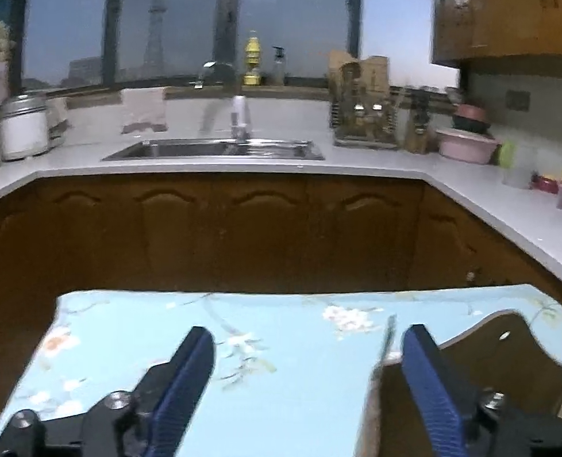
<question>What's the depth to the surface at <40, 335> (mm)?</question>
<answer>1088 mm</answer>
<question>What's the distance to the surface at <318, 318> from the camera position (mm)?</question>
<answer>453 mm</answer>
<question>Depth estimate for the surface at <56, 352>, please. Use mm.</question>
<answer>354 mm</answer>
<question>Let me know whether the surface at <180, 199> is farther from the camera than 3000 mm.</question>
<answer>no</answer>
<question>Distance of the surface at <94, 164> from the lens (mm)?</question>
<answer>1126 mm</answer>
<question>Which is the far one, the surface at <393, 42> or the surface at <497, 183>?</question>
<answer>the surface at <393, 42></answer>
